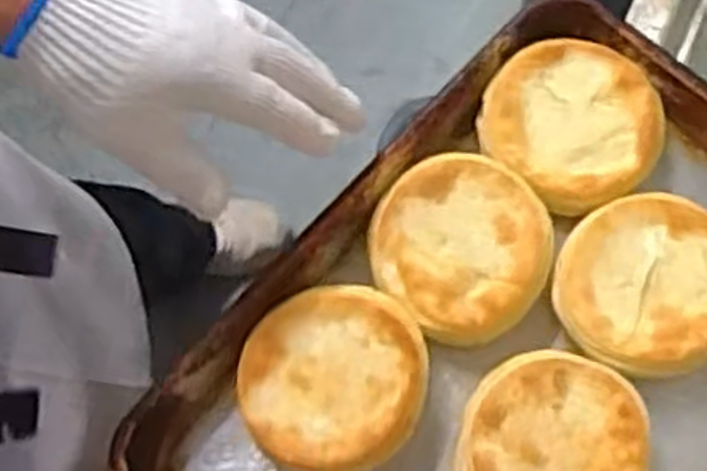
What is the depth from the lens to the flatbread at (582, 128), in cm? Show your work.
Opposite edges: (476, 127), (665, 127)
True size parallel to the image plane ≈ 11.2 cm
Size in the image = 665 - 476 = 189 px
Focal length ≈ 1020 px
Distance = focal length · true size / size in the image = 1020 · 11.2 / 189 = 60.4 cm
